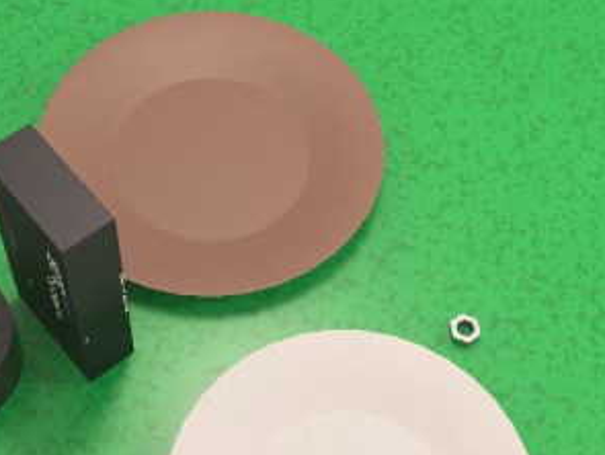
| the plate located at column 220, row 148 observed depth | 0.93 m |
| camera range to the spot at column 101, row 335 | 0.79 m |
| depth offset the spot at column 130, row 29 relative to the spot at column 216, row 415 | 0.16 m |
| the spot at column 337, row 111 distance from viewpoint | 0.94 m |
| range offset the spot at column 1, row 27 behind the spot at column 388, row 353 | 0.16 m |
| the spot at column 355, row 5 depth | 1.02 m |
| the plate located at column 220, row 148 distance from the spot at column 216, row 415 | 0.22 m |
